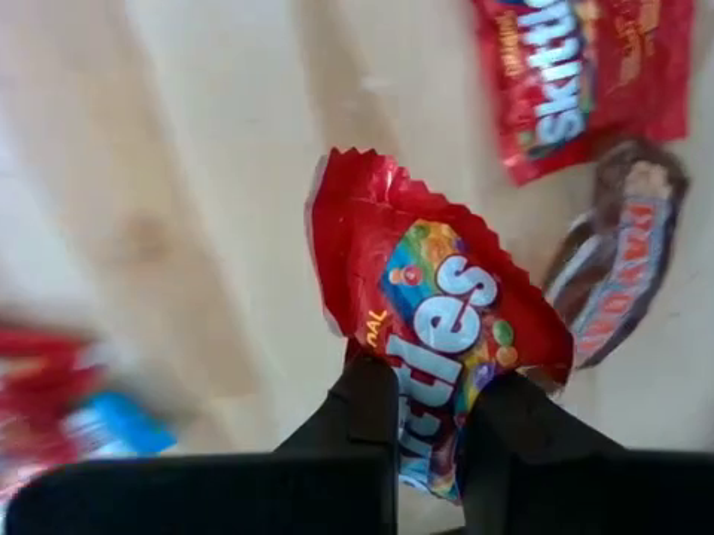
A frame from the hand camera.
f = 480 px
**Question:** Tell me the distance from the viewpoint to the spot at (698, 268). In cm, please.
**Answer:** 18.3 cm

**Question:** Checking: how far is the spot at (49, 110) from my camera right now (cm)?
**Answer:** 14.1 cm

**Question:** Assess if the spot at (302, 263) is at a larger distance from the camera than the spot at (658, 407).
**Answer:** No

